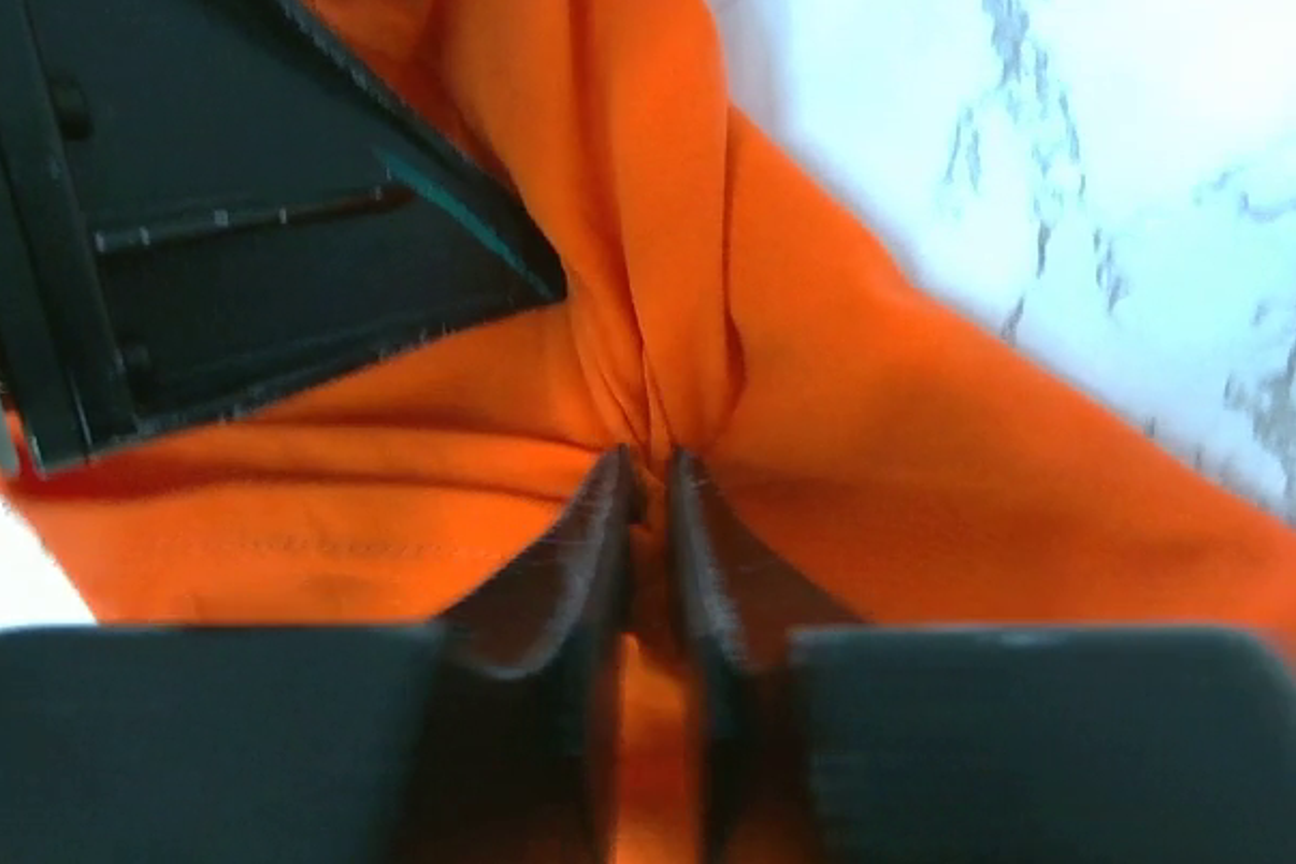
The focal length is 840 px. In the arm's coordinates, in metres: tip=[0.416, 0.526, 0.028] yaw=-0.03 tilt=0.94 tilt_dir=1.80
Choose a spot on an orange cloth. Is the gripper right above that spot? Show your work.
Orange cloth: at (738, 325)
Where the gripper would land: (649, 476)
Offset right in the image ≈ 0.018 m
Offset up in the image ≈ 0.026 m
Image right, in the arm's axes = (cos(yaw), sin(yaw)) = (cos(-0.03), sin(-0.03)) = (1.000, -0.030)
Image up, in the arm's axes = (-sin(yaw), cos(yaw)) = (0.030, 1.000)
Move = offset right × image right + offset up × image up = 0.018 × (1.000, -0.030) + 0.026 × (0.030, 1.000) = (0.019, 0.025) m
New position = tip + move = (0.416, 0.526) + (0.019, 0.025) = (0.435, 0.551) m
Distance to move = √(0.019² + 0.025²) = 0.031 m
Lined up (within 0.02 m)? 0.031 ≥ 0.02, so no
